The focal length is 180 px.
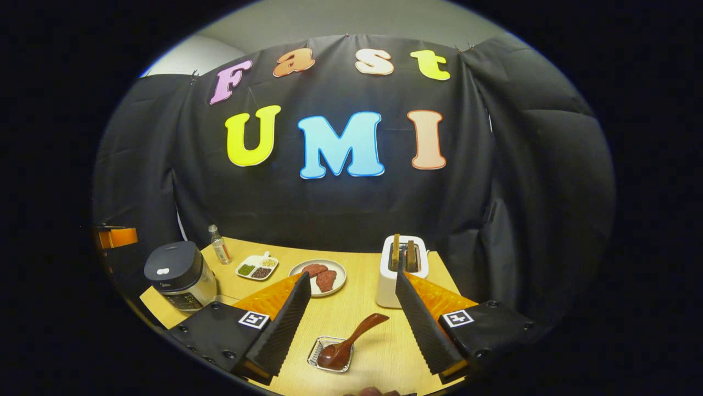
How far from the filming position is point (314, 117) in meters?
0.67

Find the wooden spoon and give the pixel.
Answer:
[349, 341]

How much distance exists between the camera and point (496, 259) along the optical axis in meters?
0.53

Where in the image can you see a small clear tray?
(315, 353)

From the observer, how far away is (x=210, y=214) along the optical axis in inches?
32.66

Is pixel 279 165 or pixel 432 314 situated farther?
pixel 279 165

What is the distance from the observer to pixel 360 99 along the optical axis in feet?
2.10

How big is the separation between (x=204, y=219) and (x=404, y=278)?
1.25m

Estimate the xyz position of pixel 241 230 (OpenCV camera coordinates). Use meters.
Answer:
(-0.604, 0.174, 0.822)

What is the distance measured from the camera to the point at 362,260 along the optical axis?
25.66 inches

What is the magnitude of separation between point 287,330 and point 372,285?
498 millimetres

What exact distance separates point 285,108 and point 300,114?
0.09 meters

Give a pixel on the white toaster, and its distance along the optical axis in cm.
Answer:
(388,286), 37.7 cm

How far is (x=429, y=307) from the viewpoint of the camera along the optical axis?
8.1 cm

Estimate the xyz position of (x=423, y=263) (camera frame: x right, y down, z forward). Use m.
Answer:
(0.171, 0.168, 0.383)

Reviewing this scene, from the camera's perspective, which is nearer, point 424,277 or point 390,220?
point 424,277

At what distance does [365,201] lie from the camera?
746mm

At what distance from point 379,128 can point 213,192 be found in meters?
0.96

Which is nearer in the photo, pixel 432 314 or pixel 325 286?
pixel 432 314

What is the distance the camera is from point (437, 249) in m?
0.79
